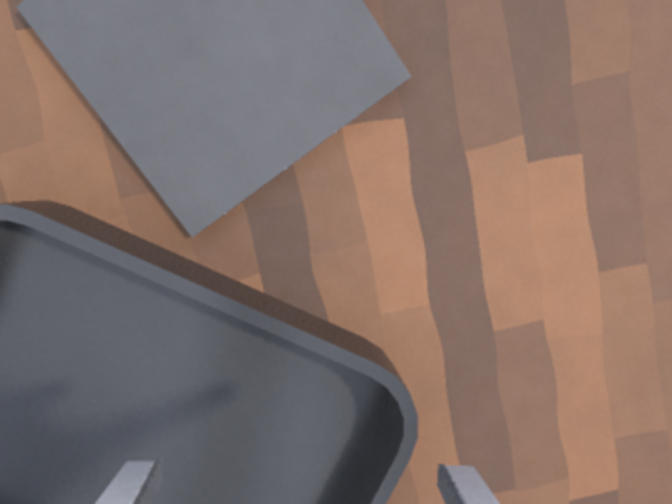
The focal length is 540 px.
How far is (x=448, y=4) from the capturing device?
0.222 meters

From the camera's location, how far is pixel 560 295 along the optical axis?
24.3cm

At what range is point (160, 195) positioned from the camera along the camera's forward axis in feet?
0.704

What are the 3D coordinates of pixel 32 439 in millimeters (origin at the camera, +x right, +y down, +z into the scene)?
(-136, 84, 228)

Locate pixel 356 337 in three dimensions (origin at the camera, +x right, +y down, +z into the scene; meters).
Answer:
(0.008, 0.037, 0.231)

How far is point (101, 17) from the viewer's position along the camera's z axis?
0.668 ft

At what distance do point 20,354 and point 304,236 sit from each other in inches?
5.25

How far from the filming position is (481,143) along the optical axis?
231 millimetres

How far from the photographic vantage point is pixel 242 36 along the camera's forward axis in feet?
0.687

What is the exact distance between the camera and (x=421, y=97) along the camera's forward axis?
22.6 centimetres

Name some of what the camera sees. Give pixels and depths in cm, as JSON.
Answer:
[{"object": "tray", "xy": [103, 387], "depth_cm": 22.8}, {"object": "tile", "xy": [215, 37], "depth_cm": 20.8}]

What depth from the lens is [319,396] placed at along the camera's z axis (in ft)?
0.777
